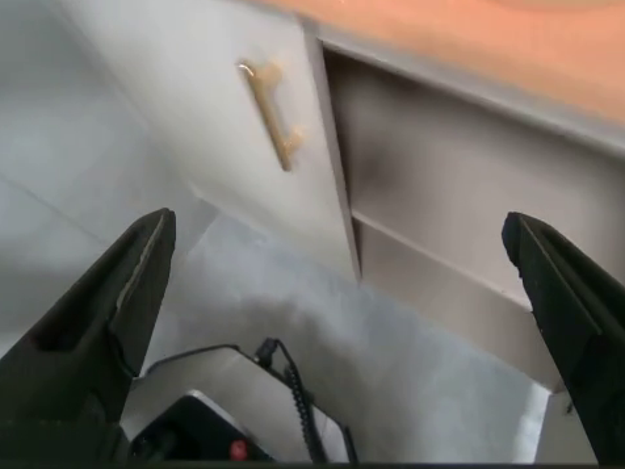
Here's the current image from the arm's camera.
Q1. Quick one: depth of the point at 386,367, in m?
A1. 0.833 m

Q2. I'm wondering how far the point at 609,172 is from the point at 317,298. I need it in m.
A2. 0.567 m

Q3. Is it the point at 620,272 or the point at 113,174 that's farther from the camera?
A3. the point at 113,174

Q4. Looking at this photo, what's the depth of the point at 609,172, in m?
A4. 0.505 m

